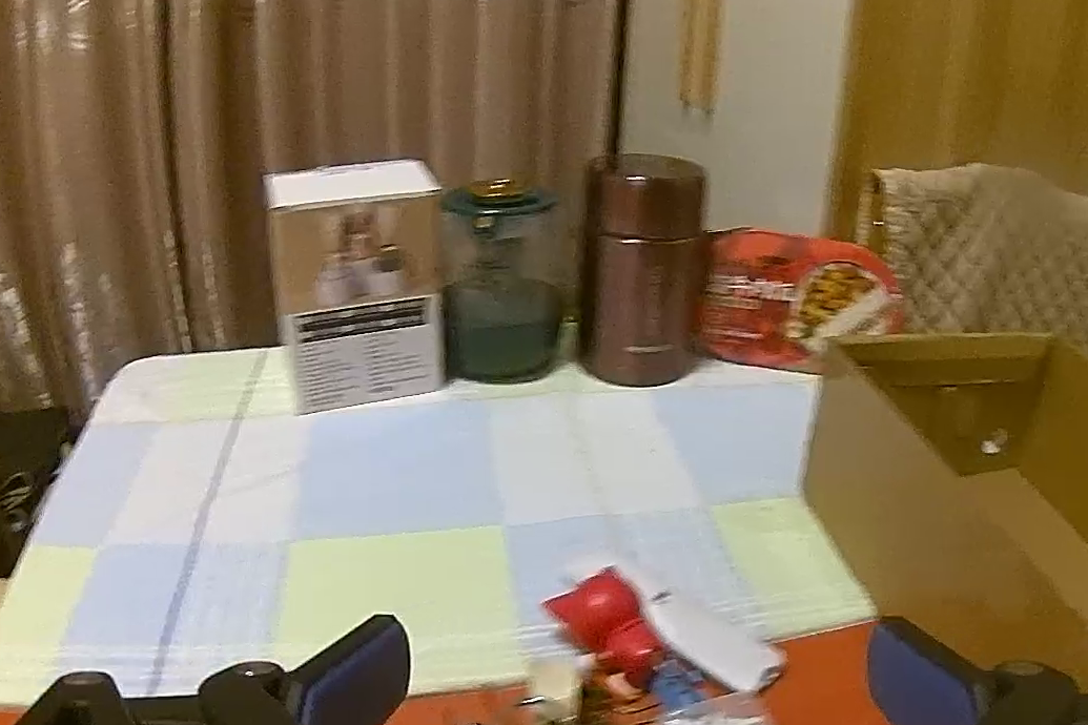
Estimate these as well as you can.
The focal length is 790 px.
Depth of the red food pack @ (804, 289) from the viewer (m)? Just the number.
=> 0.731
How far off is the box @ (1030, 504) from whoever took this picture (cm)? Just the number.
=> 58.4
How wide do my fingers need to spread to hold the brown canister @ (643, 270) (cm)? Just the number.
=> 10.9
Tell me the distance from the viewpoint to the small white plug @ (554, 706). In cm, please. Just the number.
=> 35.2
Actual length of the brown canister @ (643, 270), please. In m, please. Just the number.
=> 0.205
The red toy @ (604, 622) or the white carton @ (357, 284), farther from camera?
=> white carton
